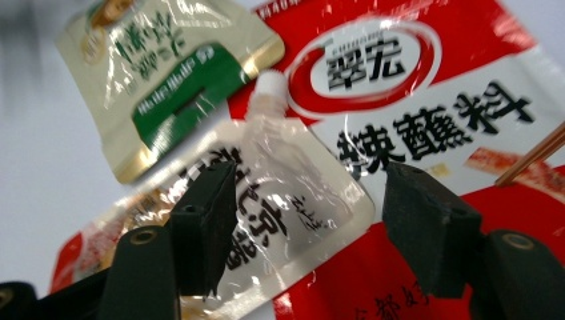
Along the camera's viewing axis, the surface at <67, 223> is 18 cm out.
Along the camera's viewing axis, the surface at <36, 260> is 17 cm out.
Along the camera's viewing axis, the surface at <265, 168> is 14 cm out.
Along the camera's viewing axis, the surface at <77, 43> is 23 cm out.
